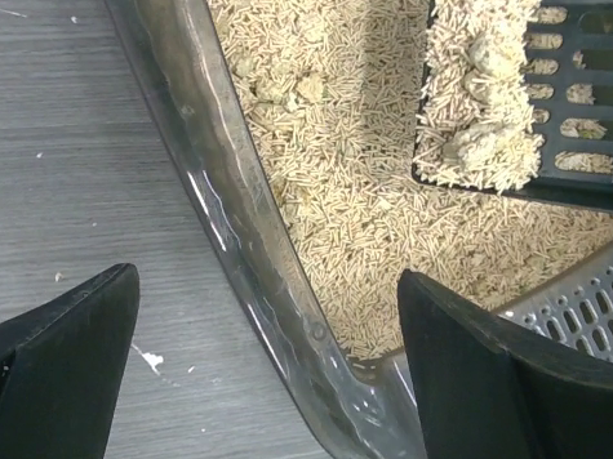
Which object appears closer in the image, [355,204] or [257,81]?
[257,81]

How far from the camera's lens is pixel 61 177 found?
0.843 ft

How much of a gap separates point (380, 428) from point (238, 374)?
0.098 meters

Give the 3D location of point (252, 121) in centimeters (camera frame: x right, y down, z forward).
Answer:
(-2.9, -5.7, 26.4)

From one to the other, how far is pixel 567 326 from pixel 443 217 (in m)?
0.086

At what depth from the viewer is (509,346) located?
0.294ft

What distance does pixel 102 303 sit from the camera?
114 millimetres

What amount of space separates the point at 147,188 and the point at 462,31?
0.175 m

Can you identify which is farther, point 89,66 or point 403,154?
point 403,154

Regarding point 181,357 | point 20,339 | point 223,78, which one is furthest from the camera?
point 181,357

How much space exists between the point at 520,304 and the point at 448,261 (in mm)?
60

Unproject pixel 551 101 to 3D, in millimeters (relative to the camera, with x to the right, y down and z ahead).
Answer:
(112, -59, 235)

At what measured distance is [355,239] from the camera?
29.3 centimetres

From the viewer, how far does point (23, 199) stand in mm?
253

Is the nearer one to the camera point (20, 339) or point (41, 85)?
point (20, 339)

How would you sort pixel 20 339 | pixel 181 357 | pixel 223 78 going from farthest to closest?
pixel 181 357 > pixel 223 78 > pixel 20 339

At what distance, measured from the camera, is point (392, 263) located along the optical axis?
0.986 feet

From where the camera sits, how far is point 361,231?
0.960ft

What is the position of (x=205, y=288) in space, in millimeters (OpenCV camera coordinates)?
(-57, 33, 284)

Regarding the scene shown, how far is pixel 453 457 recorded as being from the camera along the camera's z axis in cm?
10.6

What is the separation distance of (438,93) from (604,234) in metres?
0.172

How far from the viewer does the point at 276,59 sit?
0.859 ft

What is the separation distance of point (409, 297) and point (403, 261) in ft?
0.549
